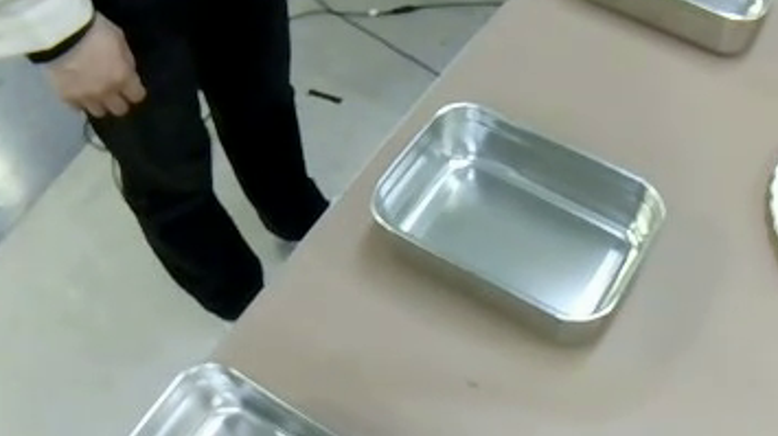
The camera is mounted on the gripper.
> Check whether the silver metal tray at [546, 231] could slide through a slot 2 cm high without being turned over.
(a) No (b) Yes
a
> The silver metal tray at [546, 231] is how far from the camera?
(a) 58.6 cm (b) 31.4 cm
a
